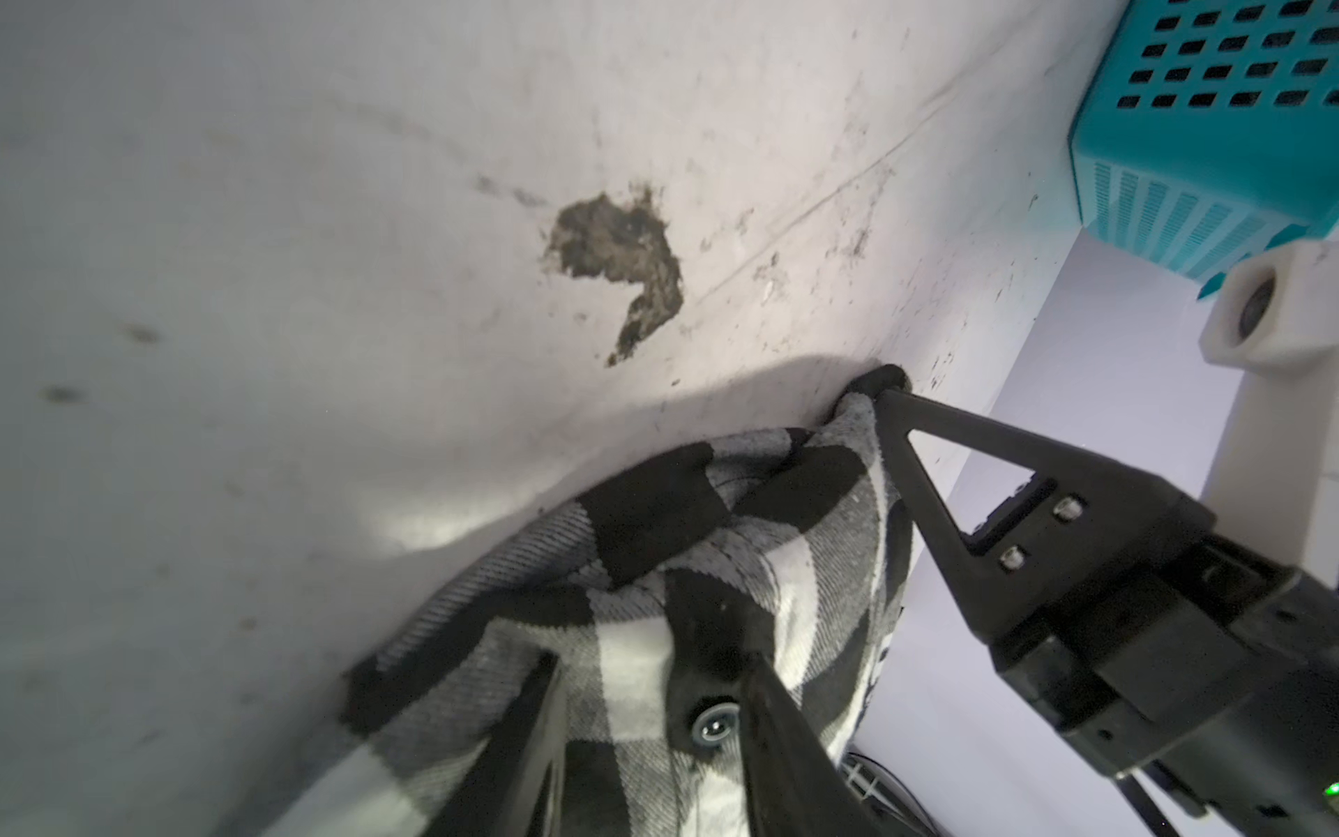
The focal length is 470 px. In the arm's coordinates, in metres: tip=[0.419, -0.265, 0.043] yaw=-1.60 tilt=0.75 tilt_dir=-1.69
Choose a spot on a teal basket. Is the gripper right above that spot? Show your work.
Teal basket: at (1206, 126)
Spot straight below the gripper: (657, 685)
Offset right in the picture: about 0.318 m
Offset up in the picture: about 0.090 m
Picture right, in the arm's axes = (cos(yaw), sin(yaw)) = (cos(-1.60), sin(-1.60)) = (-0.029, -1.000)
Picture up, in the arm's axes = (-sin(yaw), cos(yaw)) = (1.000, -0.029)
Move = offset right * picture right + offset up * picture up = 0.318 * (-0.029, -1.000) + 0.090 * (1.000, -0.029) = (0.081, -0.321) m
New position = tip + move = (0.419, -0.265) + (0.081, -0.321) = (0.500, -0.586) m
Distance to move = sqrt(0.081^2 + (-0.321)^2) = 0.331 m
Lined up (within 0.02 m)? 0.331 >= 0.02, so no
